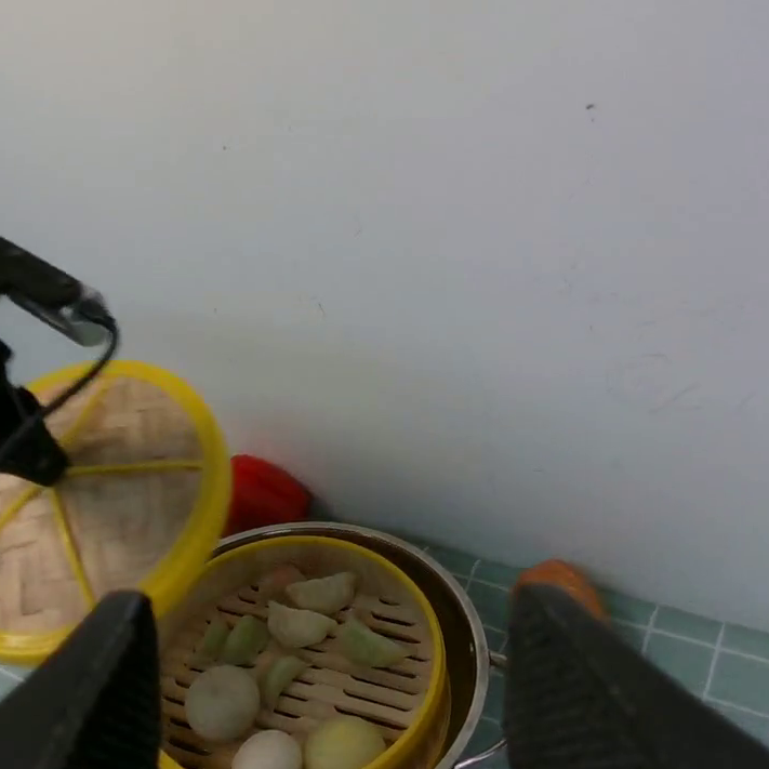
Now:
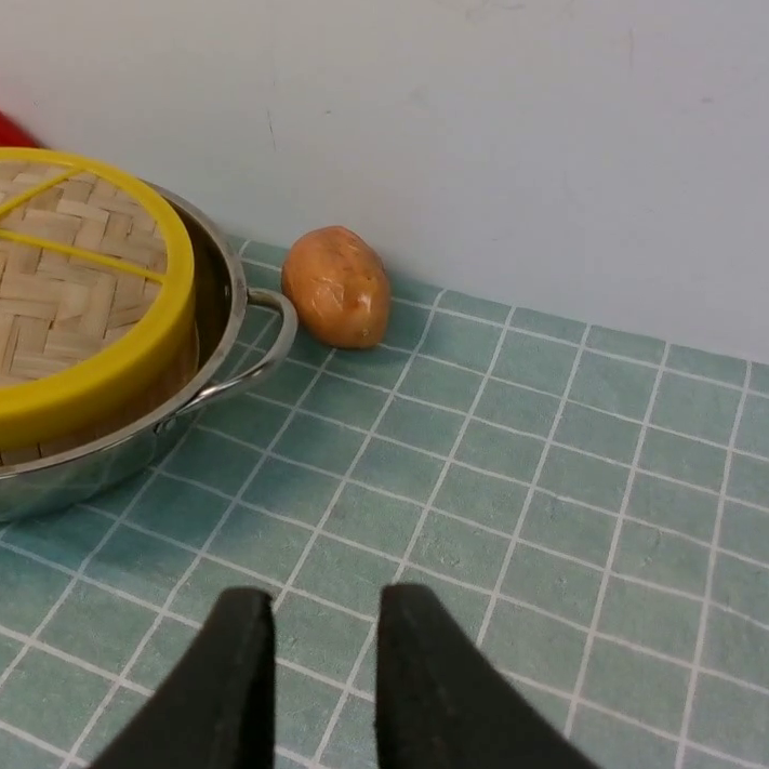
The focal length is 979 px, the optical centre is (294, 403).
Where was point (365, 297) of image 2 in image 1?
hidden
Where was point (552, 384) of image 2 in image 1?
[764, 707]
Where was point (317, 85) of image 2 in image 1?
[527, 458]
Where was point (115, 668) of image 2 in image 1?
out of view
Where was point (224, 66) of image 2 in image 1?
[449, 442]
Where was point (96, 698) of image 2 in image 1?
out of view
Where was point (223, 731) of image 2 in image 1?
on the gripper
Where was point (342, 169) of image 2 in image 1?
[554, 514]
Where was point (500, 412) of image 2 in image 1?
hidden
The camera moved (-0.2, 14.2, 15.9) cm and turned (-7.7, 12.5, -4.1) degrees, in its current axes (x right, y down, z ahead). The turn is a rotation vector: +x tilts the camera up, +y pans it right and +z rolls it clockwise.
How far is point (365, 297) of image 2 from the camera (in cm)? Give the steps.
In image 1: hidden, so can't triangulate
Depth by eye ≈ 59.2 cm
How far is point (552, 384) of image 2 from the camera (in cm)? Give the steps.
In image 1: (764, 707)
Lens distortion: small
With the camera's turn undone = (764, 707) rotated by (7.7, -12.5, 4.1) degrees = (497, 573)
Disparity in y = 573 − 384 = 189 px
Pixels from centre = 573 − 403 = 170 px
Depth = (focal length × move down − pixels from centre × move ahead) / disparity = (979 × 14.2 − 170 × 15.9) / 189 = (13901.8 − 2703) / 189 = 11198.8 / 189 = 59.3 cm
